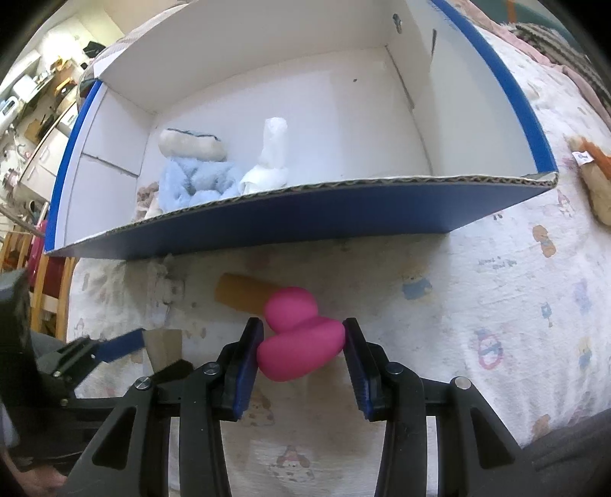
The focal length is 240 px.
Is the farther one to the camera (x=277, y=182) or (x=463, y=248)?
(x=277, y=182)

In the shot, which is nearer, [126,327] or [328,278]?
[328,278]

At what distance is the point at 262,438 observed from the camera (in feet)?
0.416

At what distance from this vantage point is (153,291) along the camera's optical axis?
189 millimetres

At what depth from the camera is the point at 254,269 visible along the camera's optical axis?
175mm

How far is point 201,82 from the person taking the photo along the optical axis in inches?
8.14

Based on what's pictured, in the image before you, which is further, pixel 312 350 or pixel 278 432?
pixel 278 432

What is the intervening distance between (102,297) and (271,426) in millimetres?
262

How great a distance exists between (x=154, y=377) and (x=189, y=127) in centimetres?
25.8

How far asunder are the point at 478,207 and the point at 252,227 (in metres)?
0.092

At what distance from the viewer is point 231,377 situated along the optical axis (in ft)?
0.241

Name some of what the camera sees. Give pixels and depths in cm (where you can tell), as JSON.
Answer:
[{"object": "blue box", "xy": [306, 222]}, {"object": "pink duck", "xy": [298, 337], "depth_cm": 9.8}]

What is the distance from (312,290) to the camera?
0.520ft

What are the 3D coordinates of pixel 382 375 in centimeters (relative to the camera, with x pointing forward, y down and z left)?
(7.4, 3.9, -2.8)

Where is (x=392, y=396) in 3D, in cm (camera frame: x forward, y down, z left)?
(6.6, 4.4, -3.0)

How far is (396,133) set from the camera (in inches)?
6.26

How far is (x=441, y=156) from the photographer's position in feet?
0.421

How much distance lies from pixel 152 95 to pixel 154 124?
0.156 ft
